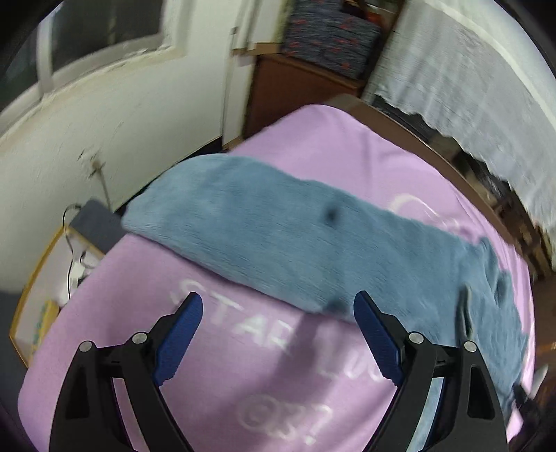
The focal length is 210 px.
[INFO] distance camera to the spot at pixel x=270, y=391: 4.2 inches.
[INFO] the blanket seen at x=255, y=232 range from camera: 5.5 inches.
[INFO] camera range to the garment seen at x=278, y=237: 5.6 inches.
